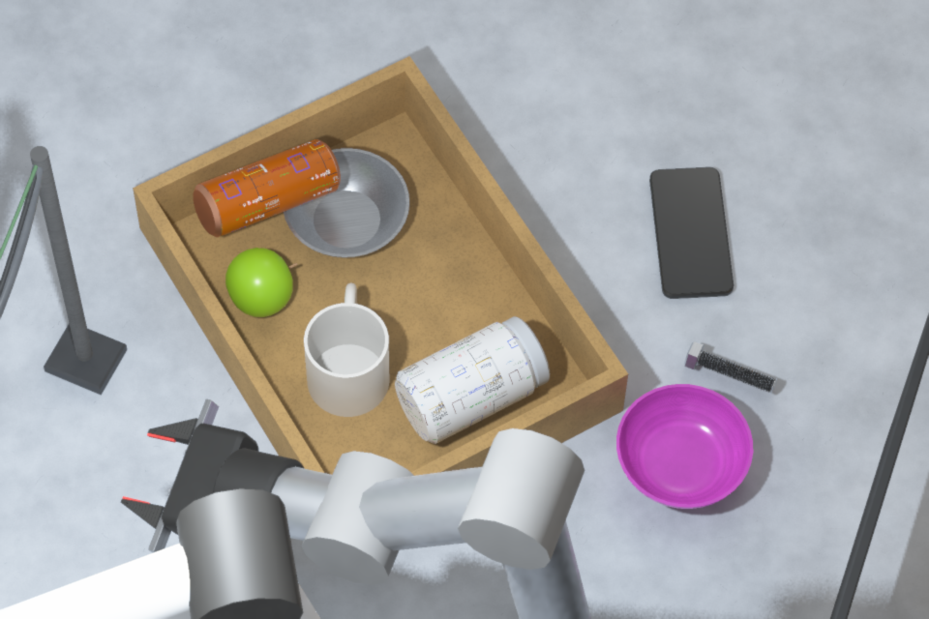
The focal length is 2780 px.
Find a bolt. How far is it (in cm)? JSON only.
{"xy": [727, 368], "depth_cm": 259.0}
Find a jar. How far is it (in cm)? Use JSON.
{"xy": [471, 379], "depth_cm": 251.8}
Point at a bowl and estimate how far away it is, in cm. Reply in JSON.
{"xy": [684, 446], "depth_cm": 256.6}
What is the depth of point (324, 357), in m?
2.603
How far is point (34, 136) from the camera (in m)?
2.724
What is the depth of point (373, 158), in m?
2.674
